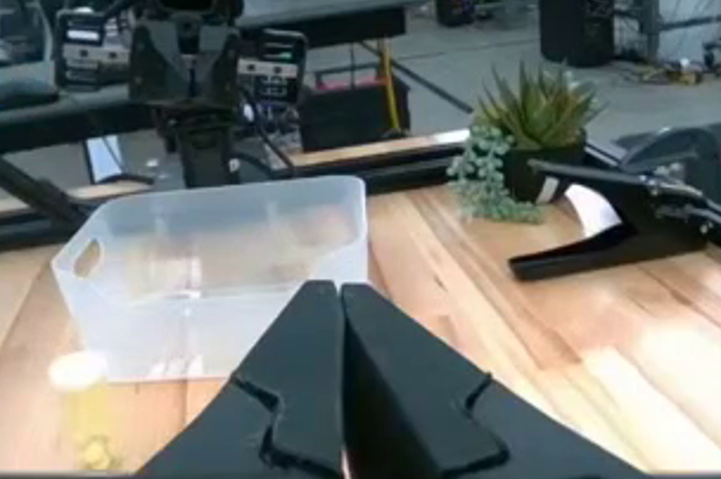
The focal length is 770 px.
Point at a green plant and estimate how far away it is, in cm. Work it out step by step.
Location: (544, 107)
Edge pixels: (491, 85), (584, 132)
Size in the image = sqrt((584 - 491)^2 + (132 - 85)^2) = 104 px
Real size: about 9.1 cm
Depth = focal length * real size / size in the image = 770 * 9.1 / 104 = 67.4 cm
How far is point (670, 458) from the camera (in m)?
0.36
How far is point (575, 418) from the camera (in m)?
0.40
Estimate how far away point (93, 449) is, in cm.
41.4
